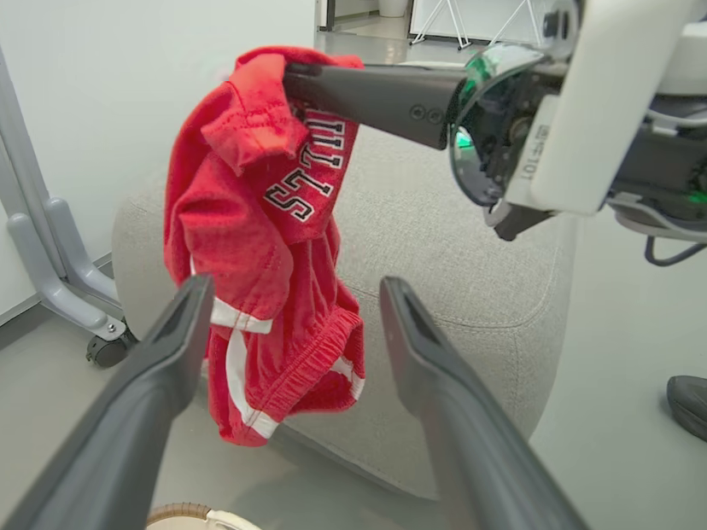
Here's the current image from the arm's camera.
What distance separates point (448, 109) from the camera?
5.9in.

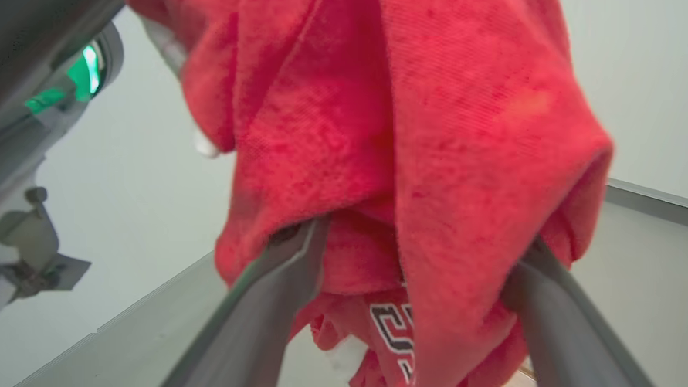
What distance separates point (679, 22) from the camera?
19.2in.

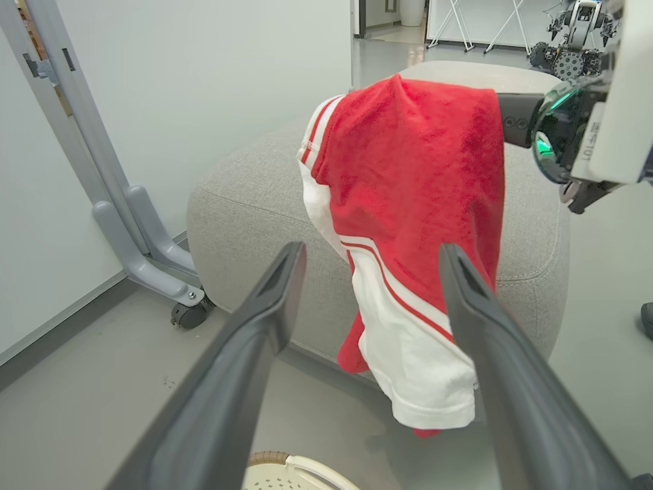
What distance separates point (190, 133) from the camera?
31.4in.

